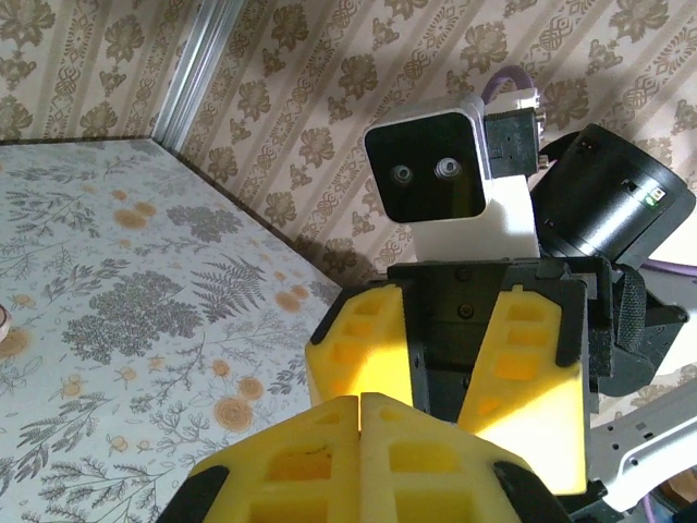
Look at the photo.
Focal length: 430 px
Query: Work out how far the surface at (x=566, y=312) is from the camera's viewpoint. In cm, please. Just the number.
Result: 12.4
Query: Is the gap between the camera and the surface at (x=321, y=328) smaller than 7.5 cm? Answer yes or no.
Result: no
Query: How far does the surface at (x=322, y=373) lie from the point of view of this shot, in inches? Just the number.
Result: 5.1
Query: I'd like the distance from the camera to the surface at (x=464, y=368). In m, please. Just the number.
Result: 0.172
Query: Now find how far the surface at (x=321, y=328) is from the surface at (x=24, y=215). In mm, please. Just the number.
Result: 482
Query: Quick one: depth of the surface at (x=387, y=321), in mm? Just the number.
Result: 145
